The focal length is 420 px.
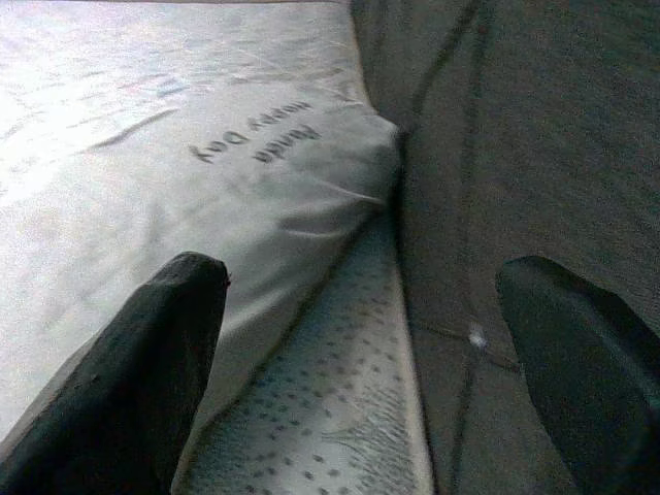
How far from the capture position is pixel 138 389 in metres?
0.06

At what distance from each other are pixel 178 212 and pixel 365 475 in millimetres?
272

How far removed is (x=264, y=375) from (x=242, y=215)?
0.16 m

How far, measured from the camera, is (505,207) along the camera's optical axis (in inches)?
8.94

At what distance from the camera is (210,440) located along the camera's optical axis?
37.3 centimetres

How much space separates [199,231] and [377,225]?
0.27 m

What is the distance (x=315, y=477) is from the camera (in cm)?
35.5

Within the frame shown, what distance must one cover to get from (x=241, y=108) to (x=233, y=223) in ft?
0.58

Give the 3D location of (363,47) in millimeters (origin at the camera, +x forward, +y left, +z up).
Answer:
(857, -64, 404)

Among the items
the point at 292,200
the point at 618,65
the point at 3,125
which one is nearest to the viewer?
the point at 618,65

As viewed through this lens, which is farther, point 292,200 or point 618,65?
point 292,200

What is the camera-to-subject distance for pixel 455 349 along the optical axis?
1.016 ft

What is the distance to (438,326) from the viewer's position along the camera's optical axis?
0.35 metres

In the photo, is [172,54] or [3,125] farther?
[172,54]

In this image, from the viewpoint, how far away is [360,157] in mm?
476

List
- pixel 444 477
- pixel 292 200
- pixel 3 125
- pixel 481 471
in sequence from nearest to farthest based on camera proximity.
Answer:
pixel 481 471
pixel 444 477
pixel 292 200
pixel 3 125

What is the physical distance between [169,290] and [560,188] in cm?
16.6

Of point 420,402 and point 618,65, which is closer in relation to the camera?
point 618,65

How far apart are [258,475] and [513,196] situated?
0.30 meters

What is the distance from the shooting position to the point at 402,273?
1.608 ft

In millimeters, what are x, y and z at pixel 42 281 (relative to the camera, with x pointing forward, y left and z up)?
(305, 212, -26)

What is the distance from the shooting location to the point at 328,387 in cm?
40.8

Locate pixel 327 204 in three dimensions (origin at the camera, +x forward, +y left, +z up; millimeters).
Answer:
(419, 5, 40)
